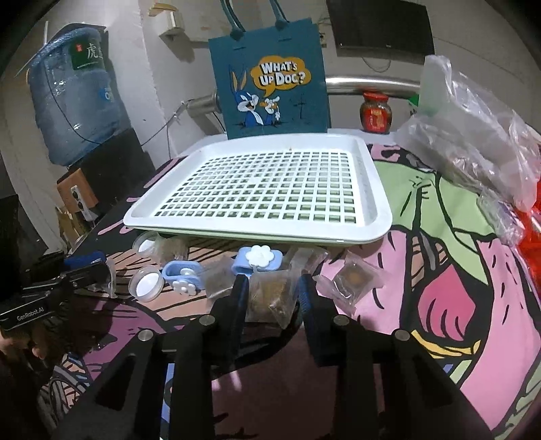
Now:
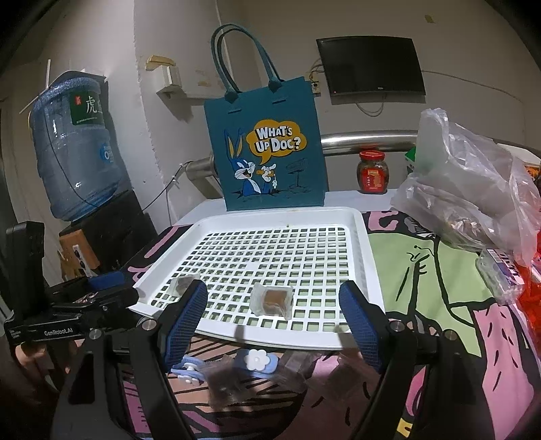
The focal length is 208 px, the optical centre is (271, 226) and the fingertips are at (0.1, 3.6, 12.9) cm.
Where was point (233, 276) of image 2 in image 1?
[234, 189]
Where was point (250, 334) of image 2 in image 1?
[253, 227]
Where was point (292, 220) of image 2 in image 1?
[295, 144]
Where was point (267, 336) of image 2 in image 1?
[272, 229]
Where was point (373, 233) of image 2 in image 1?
[376, 161]
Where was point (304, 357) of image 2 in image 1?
[310, 254]
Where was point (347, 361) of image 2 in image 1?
[357, 261]
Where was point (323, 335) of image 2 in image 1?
[331, 227]
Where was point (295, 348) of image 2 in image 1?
[301, 240]
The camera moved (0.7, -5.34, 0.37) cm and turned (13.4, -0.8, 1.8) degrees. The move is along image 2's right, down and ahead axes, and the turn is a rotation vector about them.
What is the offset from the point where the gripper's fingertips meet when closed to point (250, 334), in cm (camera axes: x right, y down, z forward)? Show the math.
Same point in image 1: (253, 227)
Lens distortion: too large to triangulate
Depth by eye ≈ 16.4 cm
Right of the camera ≈ -1.9 cm
Down from the camera ≈ 9.4 cm
From the fingertips = (right, down, depth) - fingertips = (-1.9, 9.4, 16.4) - (0.1, 3.6, 12.9) = (-2.0, 5.8, 3.5) cm
Would the fingertips close on that exact spot? no
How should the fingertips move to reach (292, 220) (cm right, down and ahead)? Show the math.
Same point in image 1: (295, 144)
Lens distortion: too large to triangulate
Depth by eye ≈ 37.7 cm
Right of the camera ≈ 3.7 cm
Down from the camera ≈ -1.2 cm
From the fingertips = (right, down, depth) - fingertips = (3.7, -1.2, 37.7) - (0.1, 3.6, 12.9) = (3.6, -4.8, 24.8) cm
Would the fingertips close on that exact spot? no
